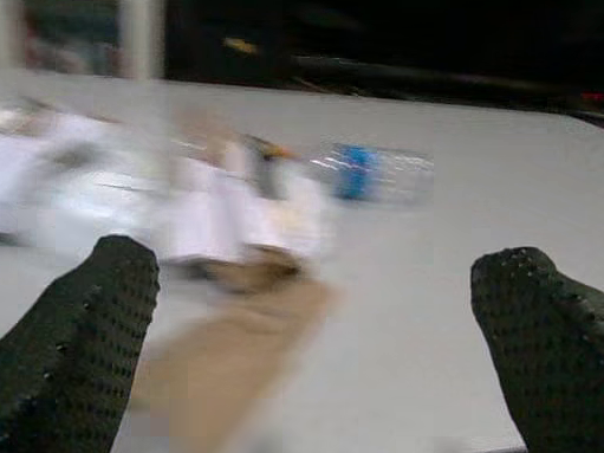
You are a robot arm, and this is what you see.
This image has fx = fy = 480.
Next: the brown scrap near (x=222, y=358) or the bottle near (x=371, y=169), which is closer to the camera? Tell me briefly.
It looks like the brown scrap is nearer.
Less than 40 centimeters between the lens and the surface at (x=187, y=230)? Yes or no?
yes
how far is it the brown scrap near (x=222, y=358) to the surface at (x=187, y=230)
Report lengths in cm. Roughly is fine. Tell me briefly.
About 10 centimeters apart.
